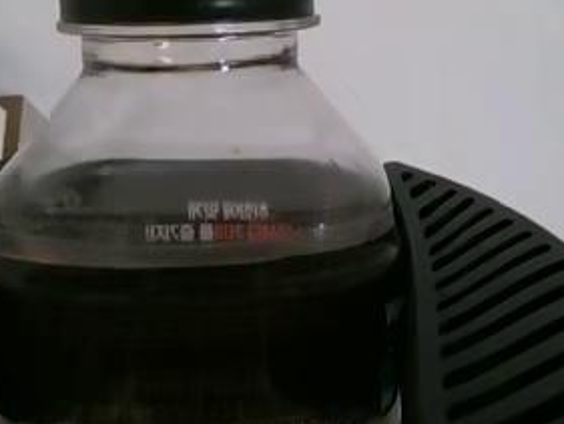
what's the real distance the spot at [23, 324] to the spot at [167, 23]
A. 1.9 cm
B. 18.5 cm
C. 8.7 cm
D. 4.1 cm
D
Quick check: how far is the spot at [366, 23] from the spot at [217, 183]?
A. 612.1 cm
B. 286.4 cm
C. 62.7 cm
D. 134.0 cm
C
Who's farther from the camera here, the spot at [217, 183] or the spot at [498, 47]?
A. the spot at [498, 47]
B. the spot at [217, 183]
A
